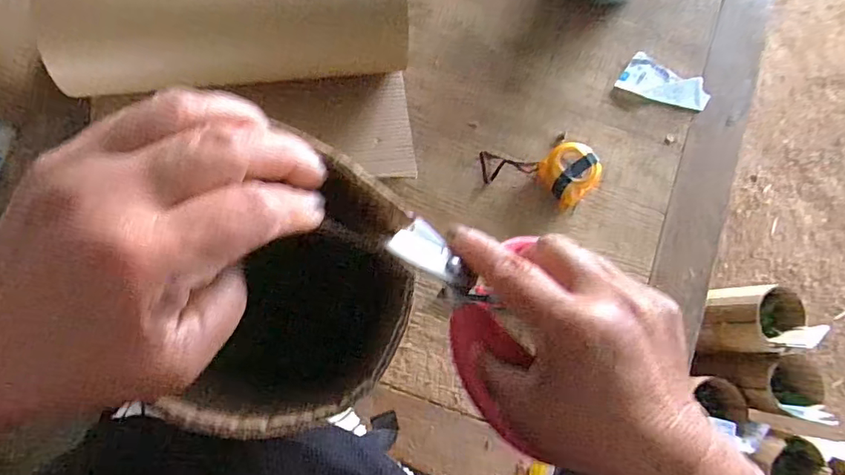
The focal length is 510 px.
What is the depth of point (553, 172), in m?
0.704
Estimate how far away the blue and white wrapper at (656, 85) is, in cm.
78.7
